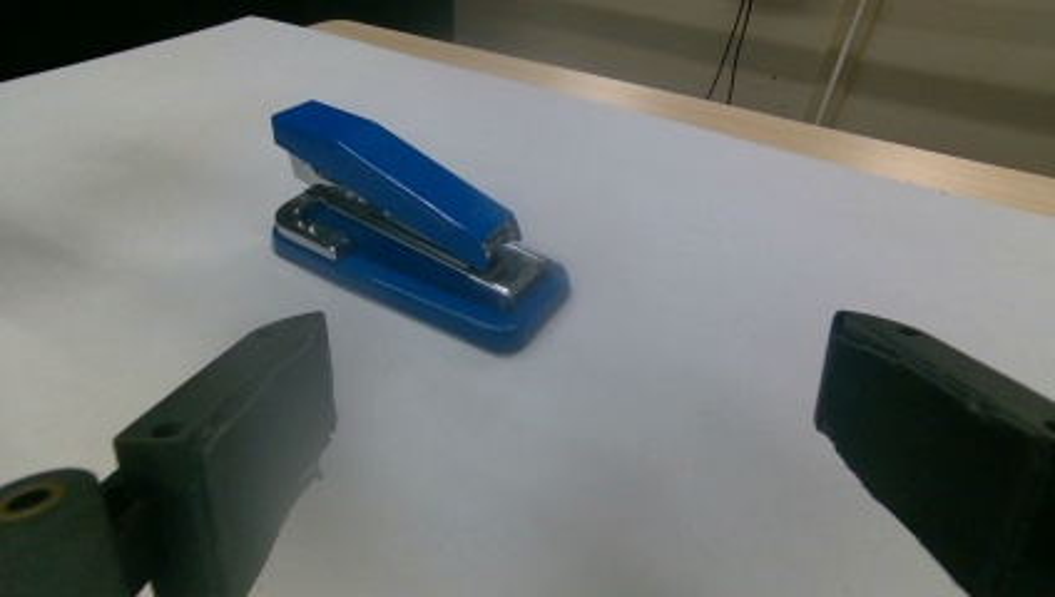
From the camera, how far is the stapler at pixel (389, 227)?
8.6 in
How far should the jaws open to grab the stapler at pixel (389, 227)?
2.3 in
